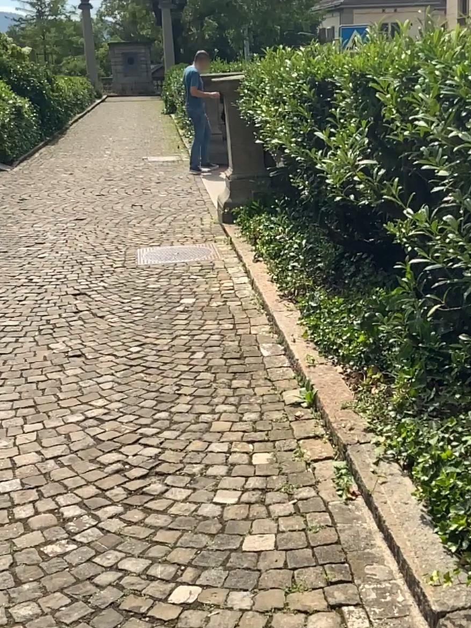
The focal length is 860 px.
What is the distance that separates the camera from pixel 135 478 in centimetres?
325

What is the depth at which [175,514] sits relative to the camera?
296 cm

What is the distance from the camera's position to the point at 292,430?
3582 mm

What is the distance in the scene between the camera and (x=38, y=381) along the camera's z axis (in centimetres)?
435

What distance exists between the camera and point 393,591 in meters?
2.39

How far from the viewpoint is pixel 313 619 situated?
2315 mm

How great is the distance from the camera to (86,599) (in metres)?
2.48

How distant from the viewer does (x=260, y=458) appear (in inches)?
132

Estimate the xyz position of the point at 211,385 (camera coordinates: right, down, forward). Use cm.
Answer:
(-11, 35, 417)

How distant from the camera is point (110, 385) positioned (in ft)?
13.9
